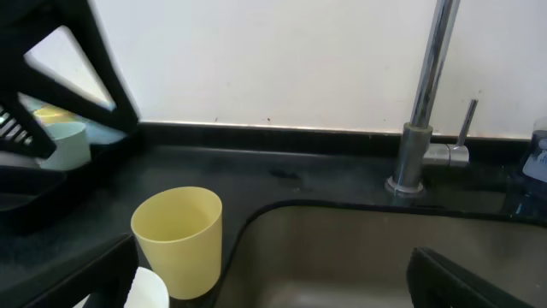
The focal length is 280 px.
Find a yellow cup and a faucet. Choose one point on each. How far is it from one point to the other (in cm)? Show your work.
Yellow cup: pixel (177, 218), depth ~ 27.9 cm
Faucet: pixel (419, 153), depth ~ 38.5 cm
Difference in the image plane ~ 30.5 cm
Depth difference = 38.5 - 27.9 = 10.6 cm
Total distance = sqrt(difference in the image plane**2 + depth difference**2) = sqrt(30.5**2 + 10.6**2) = 32.3 cm
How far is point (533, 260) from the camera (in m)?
0.32
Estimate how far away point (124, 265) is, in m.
0.09
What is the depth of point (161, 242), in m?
0.21
